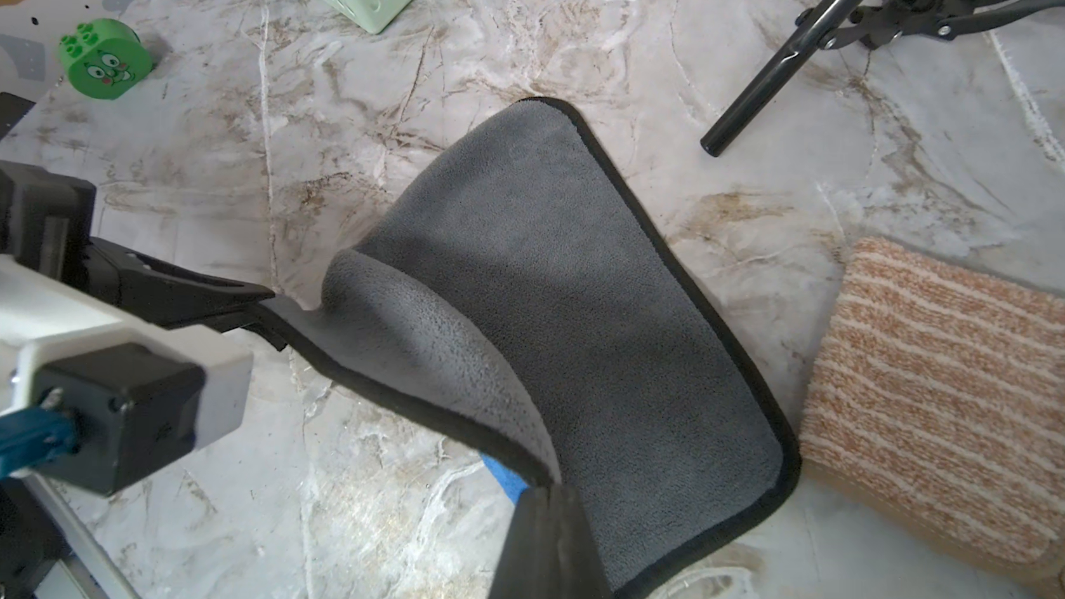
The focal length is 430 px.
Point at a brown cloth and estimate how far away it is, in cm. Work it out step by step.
Location: (963, 389)
Edge pixels: (950, 554), (1035, 291)
Apparent size = √((1035 - 950)² + (554 - 291)²) = 276 px
Actual size ≈ 13.0 cm
Depth = focal length × actual size / apparent size = 430 × 13.0 / 276 = 20.3 cm
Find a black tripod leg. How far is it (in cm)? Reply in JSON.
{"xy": [827, 13], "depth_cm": 22.3}
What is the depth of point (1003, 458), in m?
0.200
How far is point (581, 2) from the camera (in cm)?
34.7
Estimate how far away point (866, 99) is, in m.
0.286
